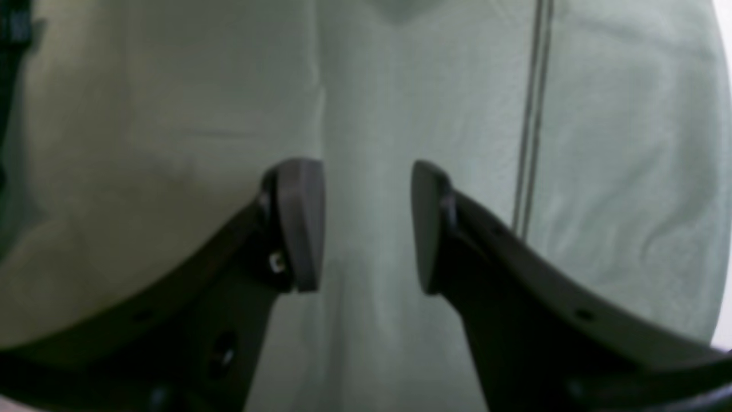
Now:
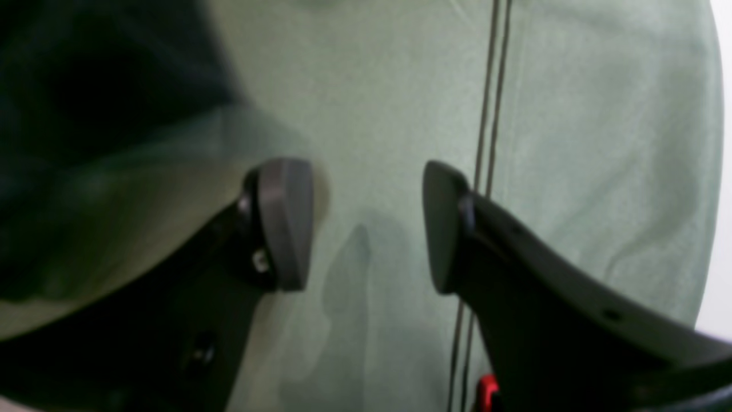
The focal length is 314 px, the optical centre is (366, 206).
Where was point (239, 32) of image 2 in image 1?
[341, 39]
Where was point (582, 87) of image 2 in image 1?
[611, 85]
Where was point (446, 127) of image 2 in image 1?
[499, 116]
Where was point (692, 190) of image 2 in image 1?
[714, 177]
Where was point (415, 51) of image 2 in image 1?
[474, 54]
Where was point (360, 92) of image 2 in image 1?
[430, 86]
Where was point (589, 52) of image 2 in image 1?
[616, 57]
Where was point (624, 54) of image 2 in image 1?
[646, 59]
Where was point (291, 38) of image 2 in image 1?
[379, 43]
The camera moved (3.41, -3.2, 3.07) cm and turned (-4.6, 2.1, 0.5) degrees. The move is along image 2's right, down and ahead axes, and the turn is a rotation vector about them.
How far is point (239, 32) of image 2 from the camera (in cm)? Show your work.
Same point in image 1: (341, 39)
Lens distortion: small
Corrected for the turn = (341, 39) rotated by (4.6, -2.1, -0.5) degrees = (326, 5)
Shift in x = 326 - 239 = 87 px
Pixels from centre = 326 - 366 = -40 px
Depth = (focal length * move right - pixels from centre * move ahead) / shift = (314 * 3.41 - (-40) * 3.07) / 87 = (1070.74 - (-122.8)) / 87 = 1193.54 / 87 = 13.7 cm
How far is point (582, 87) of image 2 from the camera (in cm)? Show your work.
Same point in image 1: (611, 85)
Lens distortion: small
Corrected for the turn = (611, 85) rotated by (4.6, -2.1, -0.5) degrees = (600, 57)
Shift in y = 57 - 87 = -30 px
Pixels from centre = 57 - 206 = -149 px
Depth = (focal length * move down - pixels from centre * move ahead) / shift = (314 * (-3.2) - (-149) * 3.07) / (-30) = (-1004.8 - (-457.43)) / (-30) = -547.37 / (-30) = 18.2 cm
